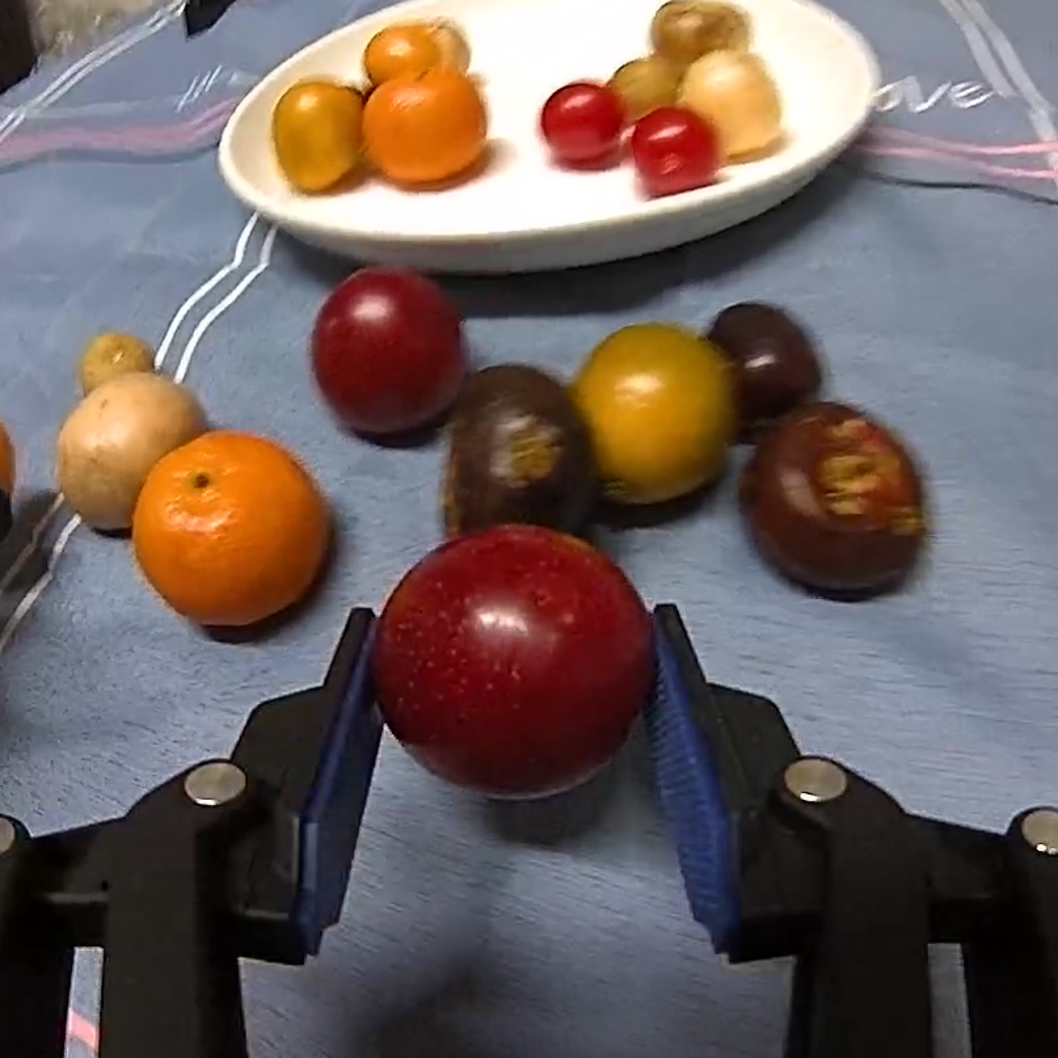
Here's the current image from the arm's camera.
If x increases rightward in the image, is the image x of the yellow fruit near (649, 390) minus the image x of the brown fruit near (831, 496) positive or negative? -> negative
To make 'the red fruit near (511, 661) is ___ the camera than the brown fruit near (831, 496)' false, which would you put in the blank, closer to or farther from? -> farther from
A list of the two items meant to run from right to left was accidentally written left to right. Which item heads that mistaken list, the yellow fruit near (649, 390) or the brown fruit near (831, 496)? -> the yellow fruit
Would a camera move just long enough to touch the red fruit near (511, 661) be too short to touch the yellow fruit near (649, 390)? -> yes
